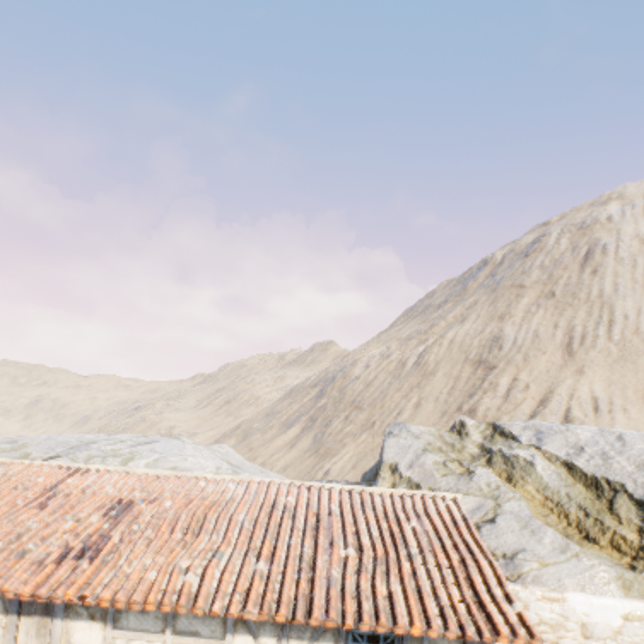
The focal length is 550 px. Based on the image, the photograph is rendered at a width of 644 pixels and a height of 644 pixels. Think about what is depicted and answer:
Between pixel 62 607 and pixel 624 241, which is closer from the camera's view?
pixel 62 607

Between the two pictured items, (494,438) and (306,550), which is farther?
(494,438)

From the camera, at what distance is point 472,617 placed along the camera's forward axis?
5.95 m

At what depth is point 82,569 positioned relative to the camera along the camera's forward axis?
624 cm

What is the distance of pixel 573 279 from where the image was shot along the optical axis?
57.9 meters

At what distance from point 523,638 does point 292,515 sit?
3.92 m

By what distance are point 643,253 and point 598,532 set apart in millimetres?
51613

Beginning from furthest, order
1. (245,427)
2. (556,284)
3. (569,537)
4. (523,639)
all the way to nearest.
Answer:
(245,427), (556,284), (569,537), (523,639)

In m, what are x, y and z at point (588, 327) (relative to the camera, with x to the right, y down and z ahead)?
(22.62, 0.93, 48.38)

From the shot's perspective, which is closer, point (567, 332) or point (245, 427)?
point (567, 332)

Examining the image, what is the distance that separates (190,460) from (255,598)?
17184 millimetres

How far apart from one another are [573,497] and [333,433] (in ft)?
122

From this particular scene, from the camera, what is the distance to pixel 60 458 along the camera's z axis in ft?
64.3

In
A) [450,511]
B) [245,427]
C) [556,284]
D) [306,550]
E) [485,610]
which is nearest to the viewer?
[485,610]

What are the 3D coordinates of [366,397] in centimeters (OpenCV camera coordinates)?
(442, 807, 5539)

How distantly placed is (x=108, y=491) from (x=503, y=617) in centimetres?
643

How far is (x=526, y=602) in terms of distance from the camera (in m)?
9.35

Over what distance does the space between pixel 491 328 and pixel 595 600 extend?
4832cm

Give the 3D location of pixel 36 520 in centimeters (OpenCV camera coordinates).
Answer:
(-419, 293, 745)

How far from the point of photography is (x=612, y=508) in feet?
45.8

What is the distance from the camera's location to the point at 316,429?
54.6 meters

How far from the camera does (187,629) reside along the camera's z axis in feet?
20.9

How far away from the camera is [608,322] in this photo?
48.2 metres
